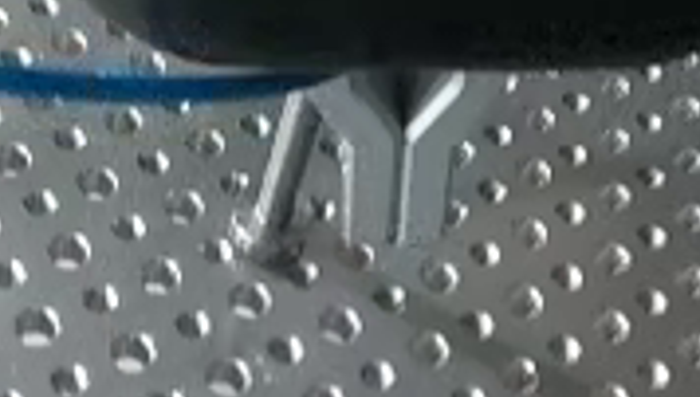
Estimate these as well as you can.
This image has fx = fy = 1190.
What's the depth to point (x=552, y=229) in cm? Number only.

29.1

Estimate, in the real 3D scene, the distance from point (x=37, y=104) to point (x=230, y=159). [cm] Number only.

4.7

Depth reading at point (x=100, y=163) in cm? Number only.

27.3

